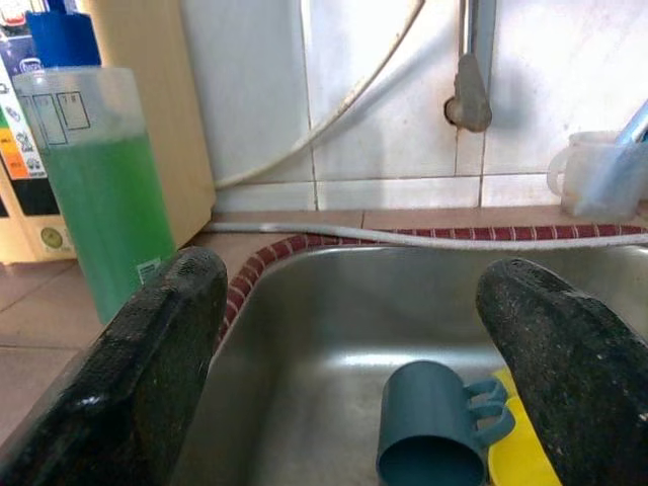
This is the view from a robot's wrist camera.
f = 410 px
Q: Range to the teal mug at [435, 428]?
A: 29.9 centimeters
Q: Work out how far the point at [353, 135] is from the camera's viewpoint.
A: 45.8 centimeters
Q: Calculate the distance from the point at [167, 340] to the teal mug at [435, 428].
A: 28.3 centimeters
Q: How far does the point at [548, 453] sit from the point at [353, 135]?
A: 41.3 centimeters
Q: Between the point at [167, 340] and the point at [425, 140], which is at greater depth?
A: The point at [425, 140]
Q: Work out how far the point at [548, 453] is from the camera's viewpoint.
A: 7.8 centimeters
